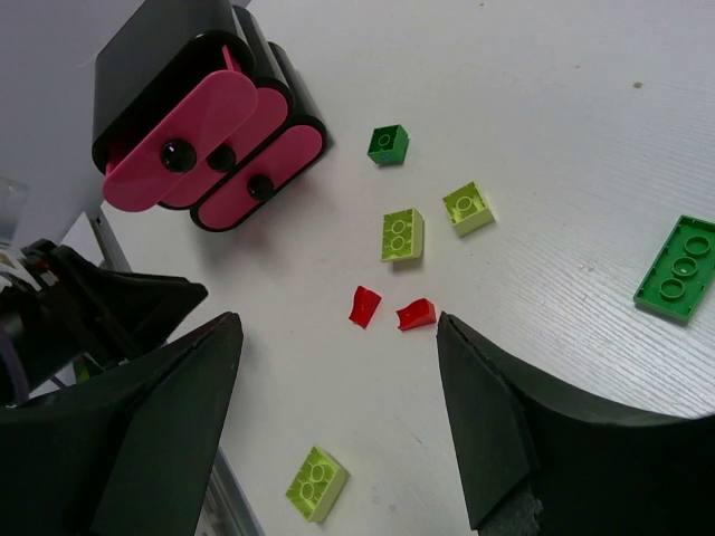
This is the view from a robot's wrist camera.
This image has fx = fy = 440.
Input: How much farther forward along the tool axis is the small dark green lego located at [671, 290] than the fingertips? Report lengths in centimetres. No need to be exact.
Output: Roughly 8 cm
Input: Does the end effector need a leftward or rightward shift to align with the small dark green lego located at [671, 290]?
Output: Right
